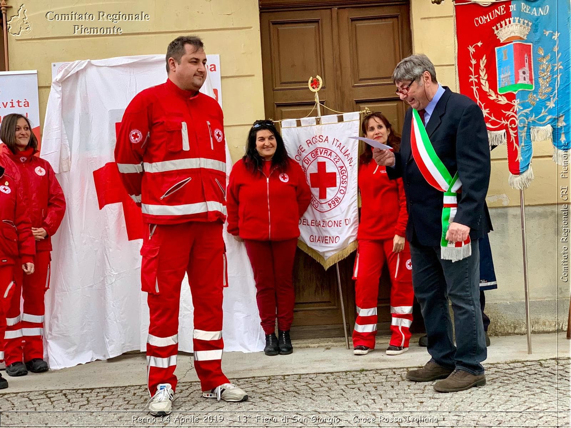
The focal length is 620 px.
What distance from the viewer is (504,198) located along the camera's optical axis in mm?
5316

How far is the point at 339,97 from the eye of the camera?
5.57 m

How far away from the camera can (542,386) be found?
11.2 feet

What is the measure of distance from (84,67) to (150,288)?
2603mm

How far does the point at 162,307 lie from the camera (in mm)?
3410

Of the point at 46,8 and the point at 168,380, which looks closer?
the point at 168,380

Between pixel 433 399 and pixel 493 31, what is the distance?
2.74 meters

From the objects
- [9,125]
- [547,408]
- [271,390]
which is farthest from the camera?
[9,125]

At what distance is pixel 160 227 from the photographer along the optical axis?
3.44 metres

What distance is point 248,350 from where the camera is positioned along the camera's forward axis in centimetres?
512

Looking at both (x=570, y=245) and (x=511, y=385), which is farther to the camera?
(x=570, y=245)

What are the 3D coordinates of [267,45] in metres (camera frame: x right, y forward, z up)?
(-0.16, 5.57, 1.52)

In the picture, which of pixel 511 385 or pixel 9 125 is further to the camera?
pixel 9 125

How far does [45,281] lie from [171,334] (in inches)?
76.6

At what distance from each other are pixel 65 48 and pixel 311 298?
10.2 feet

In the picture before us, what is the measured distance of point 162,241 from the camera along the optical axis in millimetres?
3428

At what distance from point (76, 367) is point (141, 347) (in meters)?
0.53

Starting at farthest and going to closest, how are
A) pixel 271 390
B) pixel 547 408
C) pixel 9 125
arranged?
1. pixel 9 125
2. pixel 271 390
3. pixel 547 408

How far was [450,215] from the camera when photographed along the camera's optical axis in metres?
3.44

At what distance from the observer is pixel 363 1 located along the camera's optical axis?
5.53 m

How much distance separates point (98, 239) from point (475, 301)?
312 centimetres

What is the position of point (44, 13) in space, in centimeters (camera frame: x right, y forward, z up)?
(-212, 543, 176)

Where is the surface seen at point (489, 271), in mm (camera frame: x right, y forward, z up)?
(1603, 4848, -452)
